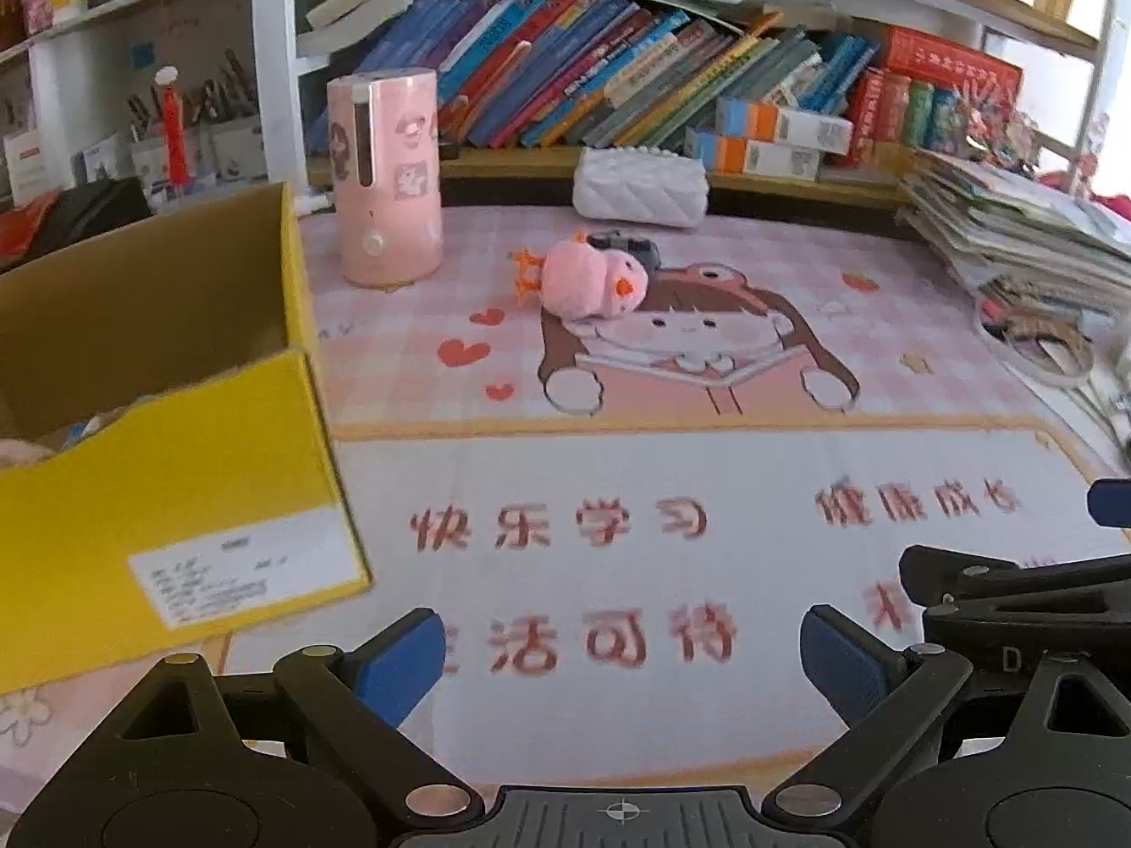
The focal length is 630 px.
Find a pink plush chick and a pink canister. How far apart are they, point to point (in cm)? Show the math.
Pink plush chick: pixel (582, 282), depth ≈ 40.5 cm
Pink canister: pixel (385, 151), depth ≈ 38.2 cm
Offset across the image ≈ 17.2 cm
Depth offset = 40.5 - 38.2 = 2.3 cm
Distance = √(offset across the image² + depth offset²) = √(17.2² + 2.3²) = 17.4 cm
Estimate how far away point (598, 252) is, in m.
0.411
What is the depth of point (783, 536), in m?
0.294
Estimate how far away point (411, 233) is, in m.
0.436
